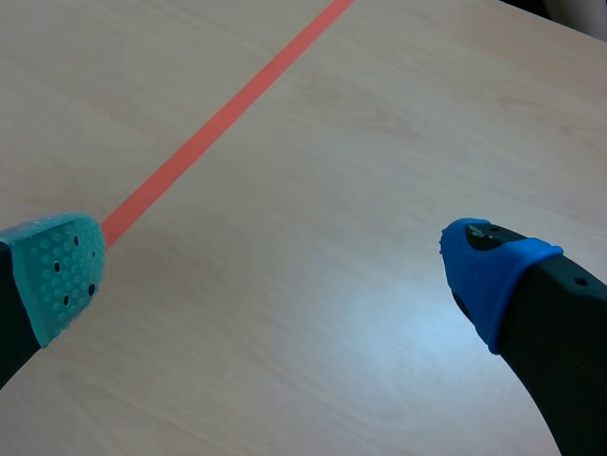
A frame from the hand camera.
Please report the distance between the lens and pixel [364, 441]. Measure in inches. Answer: 10.6 in from the camera.
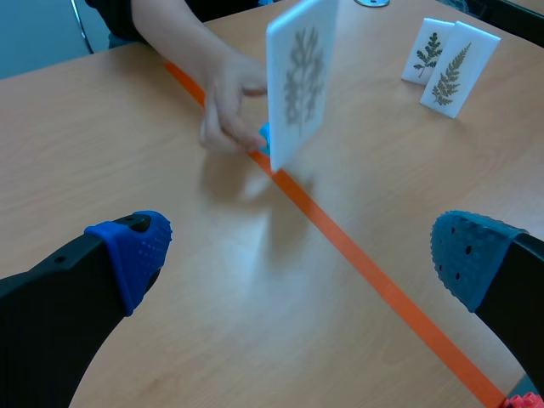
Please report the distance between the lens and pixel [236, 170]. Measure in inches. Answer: 15.9 in from the camera.
